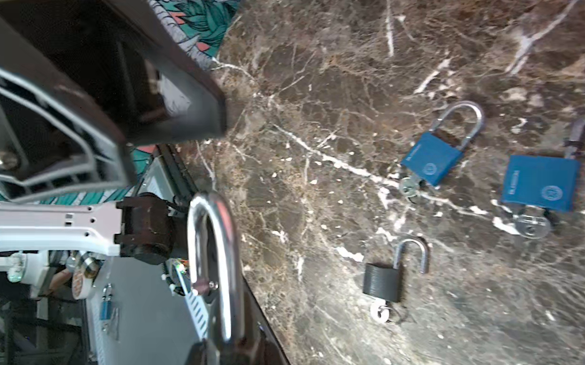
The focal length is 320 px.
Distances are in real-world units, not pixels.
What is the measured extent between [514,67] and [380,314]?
0.232m

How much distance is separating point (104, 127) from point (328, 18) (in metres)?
0.439

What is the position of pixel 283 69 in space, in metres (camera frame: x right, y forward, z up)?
(-0.018, 0.491, 0.161)

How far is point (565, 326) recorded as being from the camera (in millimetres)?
257

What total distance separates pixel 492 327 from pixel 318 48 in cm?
34.5

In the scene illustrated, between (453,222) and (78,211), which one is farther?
(78,211)

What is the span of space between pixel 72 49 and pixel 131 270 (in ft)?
2.198

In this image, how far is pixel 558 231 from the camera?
271mm

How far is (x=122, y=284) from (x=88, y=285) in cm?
20.1

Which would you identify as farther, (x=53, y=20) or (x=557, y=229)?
(x=557, y=229)

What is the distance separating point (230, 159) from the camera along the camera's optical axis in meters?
0.529

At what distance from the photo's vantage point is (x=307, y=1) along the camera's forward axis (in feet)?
1.603

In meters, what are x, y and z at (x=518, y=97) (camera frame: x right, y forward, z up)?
(0.178, 0.303, 0.066)

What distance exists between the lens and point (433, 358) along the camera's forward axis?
0.298 meters

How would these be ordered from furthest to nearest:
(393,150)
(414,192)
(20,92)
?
(393,150) > (414,192) > (20,92)

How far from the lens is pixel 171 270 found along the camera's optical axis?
560 millimetres

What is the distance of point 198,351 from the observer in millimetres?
81

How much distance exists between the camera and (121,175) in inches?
3.07

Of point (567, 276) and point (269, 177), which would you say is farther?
point (269, 177)

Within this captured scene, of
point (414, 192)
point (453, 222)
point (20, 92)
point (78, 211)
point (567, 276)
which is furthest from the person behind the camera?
point (78, 211)

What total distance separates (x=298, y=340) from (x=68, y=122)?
1.182ft

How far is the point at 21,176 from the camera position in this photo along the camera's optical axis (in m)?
0.098

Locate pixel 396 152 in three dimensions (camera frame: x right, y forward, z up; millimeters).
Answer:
(101, 355, 29)
